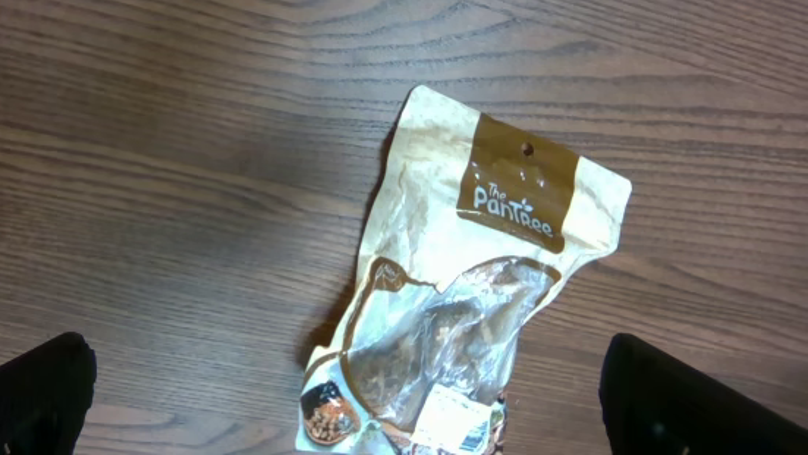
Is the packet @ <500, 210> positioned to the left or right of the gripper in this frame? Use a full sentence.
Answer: Compared with the jaws, the packet @ <500, 210> is off to the right.
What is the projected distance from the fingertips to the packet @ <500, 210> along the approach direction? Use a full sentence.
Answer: The fingertips would draw even with the packet @ <500, 210> after a forward move of 16.6 centimeters.
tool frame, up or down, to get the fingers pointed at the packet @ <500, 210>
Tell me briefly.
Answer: Shift down.
